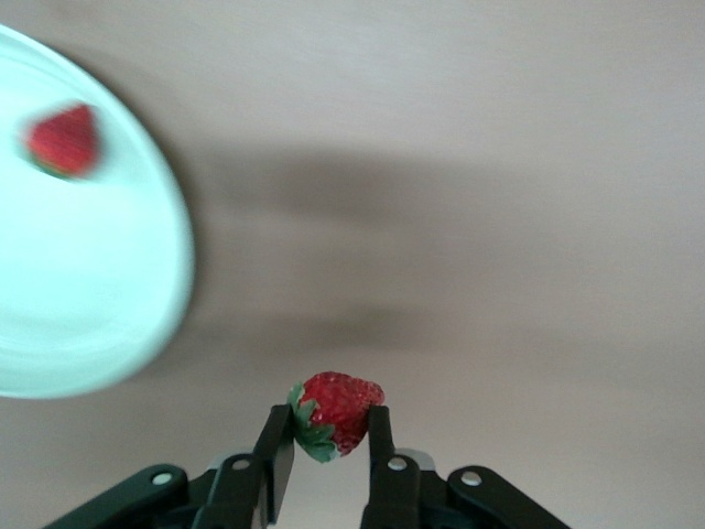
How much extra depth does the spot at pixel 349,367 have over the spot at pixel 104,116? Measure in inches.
2.5 in more distance.
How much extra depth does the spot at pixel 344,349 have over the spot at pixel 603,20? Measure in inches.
2.3 in more distance.
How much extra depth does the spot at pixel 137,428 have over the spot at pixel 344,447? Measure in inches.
5.5 in more distance.
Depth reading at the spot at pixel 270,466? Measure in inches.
About 4.9 in from the camera.
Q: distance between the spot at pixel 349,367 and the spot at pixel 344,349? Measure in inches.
Around 0.5 in, point to point.
